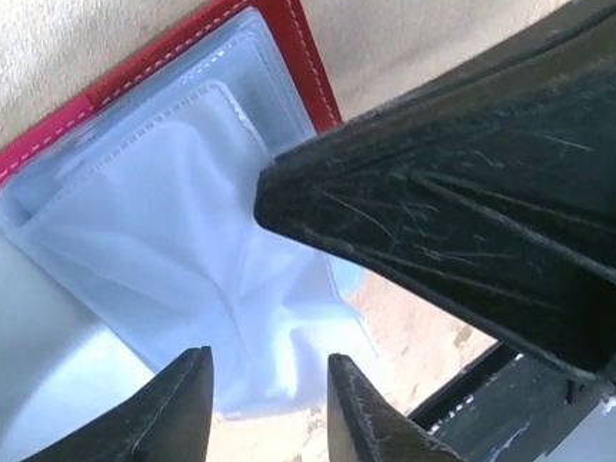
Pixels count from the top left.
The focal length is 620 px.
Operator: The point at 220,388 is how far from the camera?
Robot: Approximately 19.1 cm.
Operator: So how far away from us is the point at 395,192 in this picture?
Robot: Approximately 12.2 cm.
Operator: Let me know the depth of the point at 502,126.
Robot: Approximately 10.9 cm.
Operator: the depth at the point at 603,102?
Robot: Approximately 10.3 cm.
